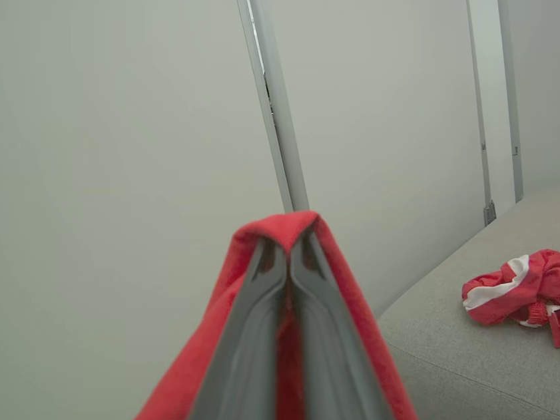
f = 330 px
In three-dimensional space, how far apart are pixel 323,69 and pixel 126,18? Measure in centimetres. Answer in JSON.

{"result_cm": 44.5}

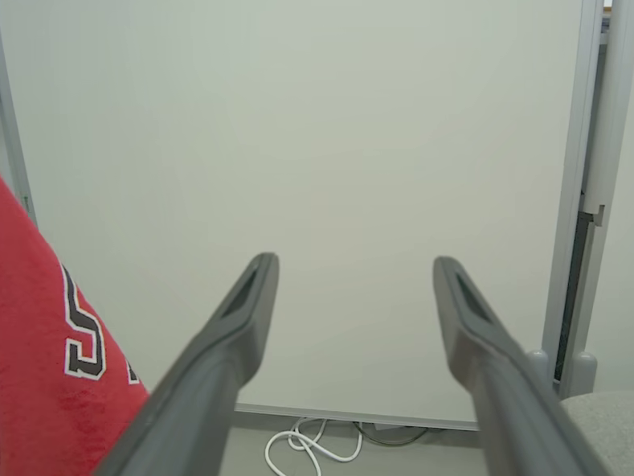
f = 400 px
In three-dimensional space, how far apart are pixel 161,307 and pixel 344,72? Measure in centimetres. Answer in JSON.

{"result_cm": 56.1}

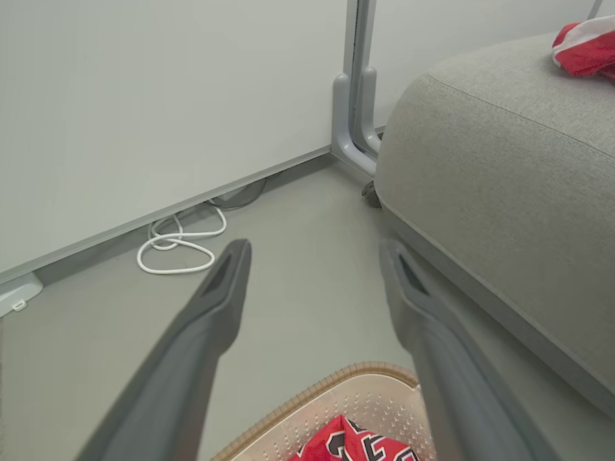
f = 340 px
In three-dimensional space, how far apart are pixel 512,110 and pixel 386,195? Measure in centimetres. Answer in JSON.

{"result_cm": 24.3}

